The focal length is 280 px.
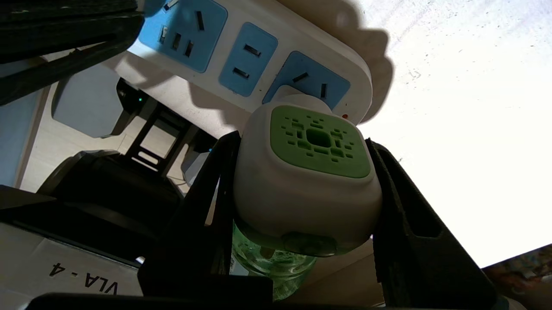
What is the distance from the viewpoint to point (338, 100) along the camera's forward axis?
0.15 m

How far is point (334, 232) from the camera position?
0.287 feet

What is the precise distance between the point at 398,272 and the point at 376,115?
0.13 m

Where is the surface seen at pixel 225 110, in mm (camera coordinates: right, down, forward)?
(-36, -32, 193)

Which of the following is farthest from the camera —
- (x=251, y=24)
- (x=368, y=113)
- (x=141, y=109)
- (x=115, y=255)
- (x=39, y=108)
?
(x=39, y=108)

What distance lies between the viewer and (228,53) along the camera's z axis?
5.68 inches

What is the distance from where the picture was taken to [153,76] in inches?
7.12

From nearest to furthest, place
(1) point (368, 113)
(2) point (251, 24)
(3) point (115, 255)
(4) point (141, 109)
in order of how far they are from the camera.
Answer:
(2) point (251, 24)
(1) point (368, 113)
(3) point (115, 255)
(4) point (141, 109)

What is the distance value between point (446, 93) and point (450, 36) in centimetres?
3.7

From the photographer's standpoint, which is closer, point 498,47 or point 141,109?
point 498,47

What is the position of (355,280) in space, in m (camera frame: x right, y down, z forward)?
(0.495, 0.797, 1.757)

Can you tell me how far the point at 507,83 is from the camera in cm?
17.4

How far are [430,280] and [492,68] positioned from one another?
0.16 m

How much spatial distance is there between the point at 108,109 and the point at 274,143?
0.87 m

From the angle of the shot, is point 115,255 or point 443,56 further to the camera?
point 115,255

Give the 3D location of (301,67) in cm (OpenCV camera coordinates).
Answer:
(1.2, -4.6, 14.3)

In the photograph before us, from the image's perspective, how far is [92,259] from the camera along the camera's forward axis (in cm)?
27.8

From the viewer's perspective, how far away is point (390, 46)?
0.16 metres

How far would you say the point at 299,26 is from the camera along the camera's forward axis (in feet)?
0.45

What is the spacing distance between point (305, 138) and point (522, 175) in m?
0.22

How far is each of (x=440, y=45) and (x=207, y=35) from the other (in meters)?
0.13

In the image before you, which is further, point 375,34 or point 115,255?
point 115,255

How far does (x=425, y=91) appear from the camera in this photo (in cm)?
18.0
